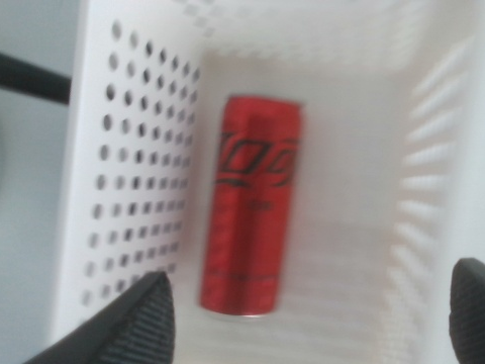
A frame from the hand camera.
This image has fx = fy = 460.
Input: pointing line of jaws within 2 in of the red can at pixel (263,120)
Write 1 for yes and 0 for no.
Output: 1
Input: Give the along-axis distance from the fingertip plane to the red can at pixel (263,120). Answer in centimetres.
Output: The axial distance from the jaws to the red can at pixel (263,120) is 15.0 cm.
